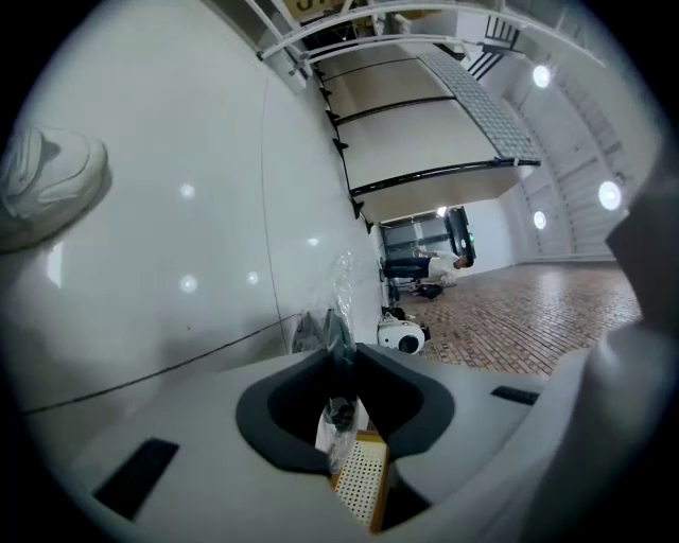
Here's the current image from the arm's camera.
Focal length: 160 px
Please report the distance between the lens and the point at (372, 331).
A. 114.0 cm
B. 237.1 cm
-> A. 114.0 cm
What's the camera depth reading for the point at (301, 227)?
A. 4.4 cm
B. 20.8 cm
C. 45.4 cm
D. 9.6 cm
-> C. 45.4 cm
How much is the distance from the point at (331, 215) to the point at (301, 227)?
A. 31.4 cm
B. 68.1 cm
C. 147.9 cm
-> A. 31.4 cm
distance camera the point at (203, 235)
A. 18.5 cm
B. 40.5 cm
-> A. 18.5 cm
